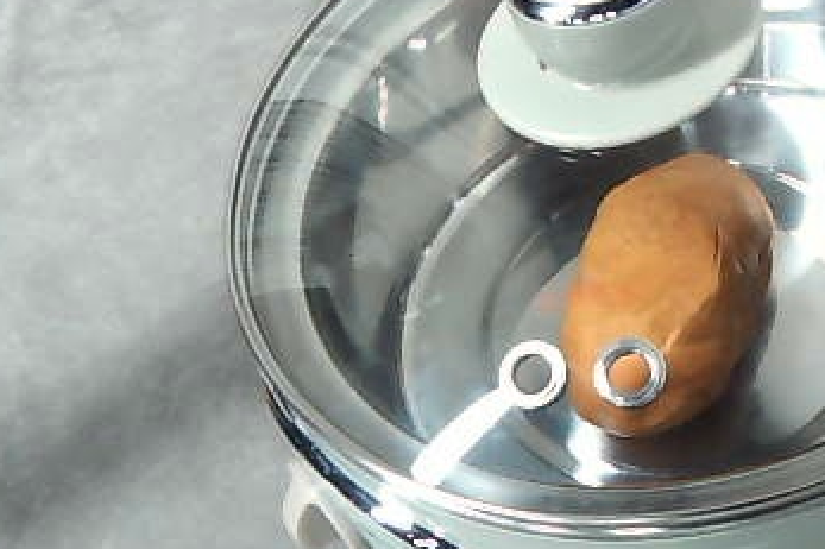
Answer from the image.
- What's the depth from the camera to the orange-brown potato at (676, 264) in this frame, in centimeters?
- 30.6 cm.
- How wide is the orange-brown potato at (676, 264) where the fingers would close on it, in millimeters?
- 57 mm.
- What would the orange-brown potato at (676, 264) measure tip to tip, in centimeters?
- 8.9 cm.
